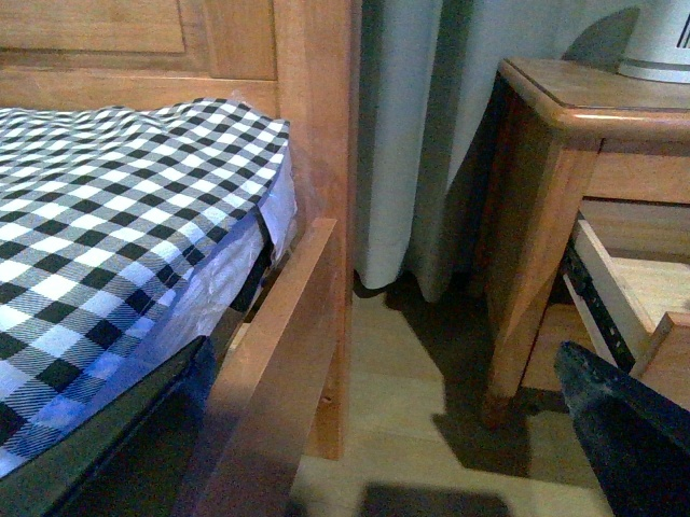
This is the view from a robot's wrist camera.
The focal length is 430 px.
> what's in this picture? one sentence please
a bedroom corner with a wooden bed covered in black and white checks, a pale curtain behind it, and a wooden nightstand on the right, with dark gripper fingers at the bottom edges.
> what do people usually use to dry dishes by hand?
a tea towel
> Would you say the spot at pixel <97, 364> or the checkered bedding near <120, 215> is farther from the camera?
the checkered bedding near <120, 215>
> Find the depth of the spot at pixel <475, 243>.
~89.5 cm
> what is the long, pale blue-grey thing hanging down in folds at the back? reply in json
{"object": "curtain"}
